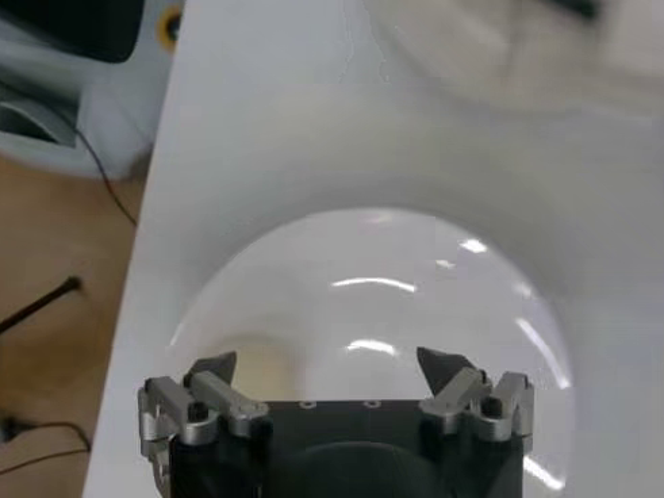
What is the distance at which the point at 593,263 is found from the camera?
36.2 cm

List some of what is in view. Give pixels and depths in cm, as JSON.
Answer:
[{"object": "plate", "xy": [414, 290], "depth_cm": 34.2}]

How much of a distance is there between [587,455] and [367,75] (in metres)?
0.352

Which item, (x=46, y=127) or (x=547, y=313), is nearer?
(x=547, y=313)

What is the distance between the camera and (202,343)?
321 millimetres

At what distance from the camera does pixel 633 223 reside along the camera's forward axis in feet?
1.192

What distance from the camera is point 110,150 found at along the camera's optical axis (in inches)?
32.43

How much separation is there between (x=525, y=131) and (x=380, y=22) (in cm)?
14.1

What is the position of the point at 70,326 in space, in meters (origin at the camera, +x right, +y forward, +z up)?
(-0.621, 1.019, -0.185)

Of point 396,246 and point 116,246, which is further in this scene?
point 116,246

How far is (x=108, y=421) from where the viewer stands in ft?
1.109

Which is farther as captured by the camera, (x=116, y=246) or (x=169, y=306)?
(x=116, y=246)

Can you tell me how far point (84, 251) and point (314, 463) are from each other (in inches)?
41.66

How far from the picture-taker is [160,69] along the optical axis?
81.4 cm

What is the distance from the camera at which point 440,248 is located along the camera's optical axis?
1.084ft

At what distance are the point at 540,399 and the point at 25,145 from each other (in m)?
0.924

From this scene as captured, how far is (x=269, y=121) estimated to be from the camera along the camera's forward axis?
1.121 feet

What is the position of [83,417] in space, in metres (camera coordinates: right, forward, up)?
(-0.599, 1.028, -0.405)
